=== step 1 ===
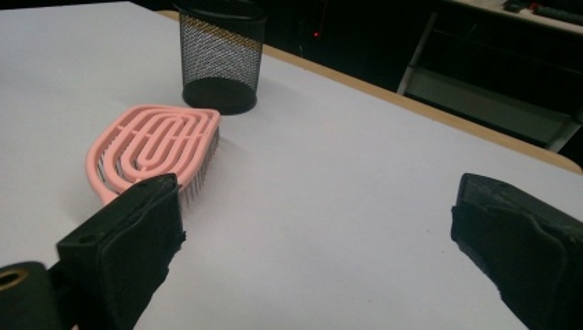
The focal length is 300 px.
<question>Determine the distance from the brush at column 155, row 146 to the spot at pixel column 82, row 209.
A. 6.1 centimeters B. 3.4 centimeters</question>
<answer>A</answer>
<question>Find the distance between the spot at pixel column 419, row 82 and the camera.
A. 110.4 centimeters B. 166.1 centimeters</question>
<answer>B</answer>
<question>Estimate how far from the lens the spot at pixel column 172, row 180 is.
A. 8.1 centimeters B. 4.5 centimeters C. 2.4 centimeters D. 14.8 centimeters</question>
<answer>A</answer>
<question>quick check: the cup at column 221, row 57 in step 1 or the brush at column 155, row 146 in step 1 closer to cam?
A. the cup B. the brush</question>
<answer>B</answer>
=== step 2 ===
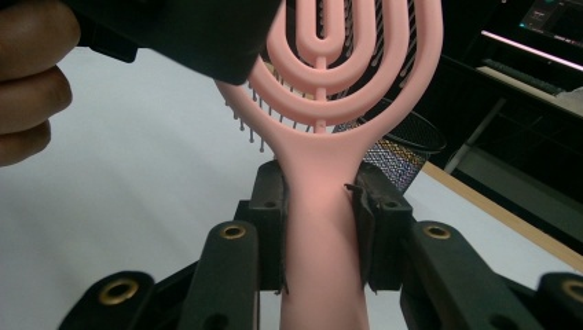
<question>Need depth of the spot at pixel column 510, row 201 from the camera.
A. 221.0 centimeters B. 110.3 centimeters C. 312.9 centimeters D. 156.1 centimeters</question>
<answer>D</answer>
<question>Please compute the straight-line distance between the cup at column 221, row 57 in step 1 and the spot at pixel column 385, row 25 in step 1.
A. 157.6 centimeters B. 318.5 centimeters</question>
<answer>A</answer>
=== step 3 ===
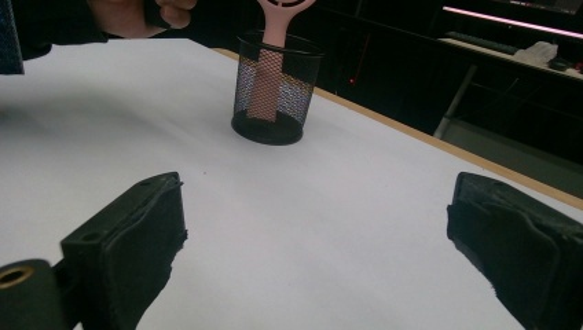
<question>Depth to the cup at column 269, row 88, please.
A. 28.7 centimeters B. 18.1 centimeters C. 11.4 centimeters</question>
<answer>A</answer>
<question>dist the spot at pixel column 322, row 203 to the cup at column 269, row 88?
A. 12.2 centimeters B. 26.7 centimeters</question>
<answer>A</answer>
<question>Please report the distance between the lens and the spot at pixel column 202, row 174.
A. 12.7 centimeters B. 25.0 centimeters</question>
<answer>B</answer>
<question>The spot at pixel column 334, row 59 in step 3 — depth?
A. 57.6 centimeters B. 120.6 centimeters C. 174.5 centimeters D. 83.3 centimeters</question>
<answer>C</answer>
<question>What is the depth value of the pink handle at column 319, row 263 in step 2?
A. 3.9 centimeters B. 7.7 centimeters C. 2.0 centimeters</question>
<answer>B</answer>
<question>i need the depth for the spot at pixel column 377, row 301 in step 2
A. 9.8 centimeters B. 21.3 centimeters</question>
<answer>B</answer>
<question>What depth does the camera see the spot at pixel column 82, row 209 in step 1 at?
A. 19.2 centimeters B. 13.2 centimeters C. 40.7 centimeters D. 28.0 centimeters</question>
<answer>A</answer>
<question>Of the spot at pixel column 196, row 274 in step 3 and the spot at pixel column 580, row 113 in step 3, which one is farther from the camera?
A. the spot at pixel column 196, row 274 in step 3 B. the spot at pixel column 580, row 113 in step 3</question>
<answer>B</answer>
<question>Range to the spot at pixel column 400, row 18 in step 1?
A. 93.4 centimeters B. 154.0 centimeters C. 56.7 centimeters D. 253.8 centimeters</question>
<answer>B</answer>
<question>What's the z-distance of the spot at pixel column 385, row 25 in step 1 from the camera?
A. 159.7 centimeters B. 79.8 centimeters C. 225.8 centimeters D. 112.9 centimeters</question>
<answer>A</answer>
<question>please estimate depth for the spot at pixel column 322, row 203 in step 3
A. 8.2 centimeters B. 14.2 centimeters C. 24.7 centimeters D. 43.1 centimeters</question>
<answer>C</answer>
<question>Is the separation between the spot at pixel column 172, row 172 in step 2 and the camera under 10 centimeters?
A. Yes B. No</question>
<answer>B</answer>
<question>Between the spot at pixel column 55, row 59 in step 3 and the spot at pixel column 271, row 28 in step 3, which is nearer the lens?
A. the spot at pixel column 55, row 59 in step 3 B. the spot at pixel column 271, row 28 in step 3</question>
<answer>B</answer>
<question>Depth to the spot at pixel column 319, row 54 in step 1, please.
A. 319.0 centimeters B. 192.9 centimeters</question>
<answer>B</answer>
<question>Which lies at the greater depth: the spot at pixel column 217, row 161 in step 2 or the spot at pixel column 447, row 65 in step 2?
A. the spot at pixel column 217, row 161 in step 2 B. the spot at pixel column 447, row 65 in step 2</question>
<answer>B</answer>
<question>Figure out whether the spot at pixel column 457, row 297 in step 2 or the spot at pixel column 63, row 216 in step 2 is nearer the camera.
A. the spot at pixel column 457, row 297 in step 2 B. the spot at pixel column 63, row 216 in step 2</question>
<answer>A</answer>
